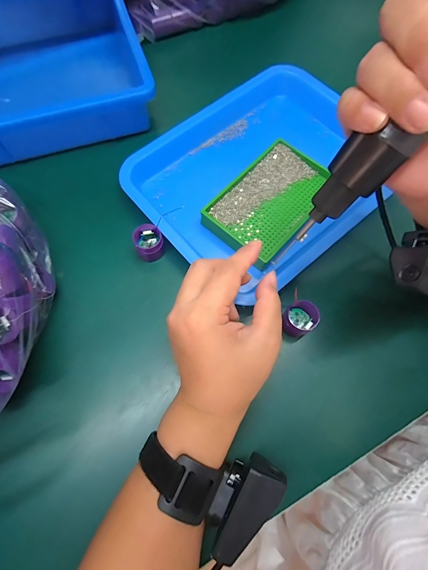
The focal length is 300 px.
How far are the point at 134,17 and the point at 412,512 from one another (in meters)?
0.632

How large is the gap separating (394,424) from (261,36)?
58.3cm

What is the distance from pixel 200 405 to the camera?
7.89 inches

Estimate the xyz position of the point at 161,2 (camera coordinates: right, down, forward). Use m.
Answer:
(-0.074, -0.388, 0.421)

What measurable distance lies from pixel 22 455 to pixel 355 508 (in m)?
0.277

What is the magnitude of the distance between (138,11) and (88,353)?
478 millimetres

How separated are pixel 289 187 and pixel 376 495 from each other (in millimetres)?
296

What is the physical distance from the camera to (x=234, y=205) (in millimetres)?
330

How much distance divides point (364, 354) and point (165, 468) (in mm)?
227

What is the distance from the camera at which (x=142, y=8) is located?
16.90 inches

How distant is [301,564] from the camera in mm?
238

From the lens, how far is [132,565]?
19.3 cm

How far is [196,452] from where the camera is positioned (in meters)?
0.192

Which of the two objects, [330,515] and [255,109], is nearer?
[330,515]

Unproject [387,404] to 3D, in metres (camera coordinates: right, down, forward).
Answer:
(0.167, 0.116, 0.291)

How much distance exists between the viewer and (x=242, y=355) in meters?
0.191

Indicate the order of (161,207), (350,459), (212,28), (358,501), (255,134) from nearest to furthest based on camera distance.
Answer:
(358,501) < (350,459) < (161,207) < (255,134) < (212,28)

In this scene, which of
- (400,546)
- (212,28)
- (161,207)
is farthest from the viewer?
(212,28)

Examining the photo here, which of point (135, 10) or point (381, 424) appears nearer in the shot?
point (381, 424)

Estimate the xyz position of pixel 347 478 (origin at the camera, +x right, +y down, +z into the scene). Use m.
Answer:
(0.116, 0.170, 0.258)

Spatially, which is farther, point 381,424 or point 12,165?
point 12,165

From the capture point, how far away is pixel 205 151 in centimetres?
37.6

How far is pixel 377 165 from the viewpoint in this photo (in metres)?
0.162
